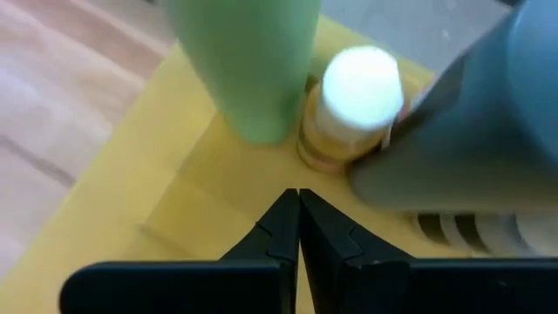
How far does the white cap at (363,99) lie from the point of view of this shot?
8.5 cm
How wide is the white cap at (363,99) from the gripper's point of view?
2.5 cm
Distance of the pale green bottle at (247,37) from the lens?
7.1 cm
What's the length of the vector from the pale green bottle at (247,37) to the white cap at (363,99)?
3.9 cm
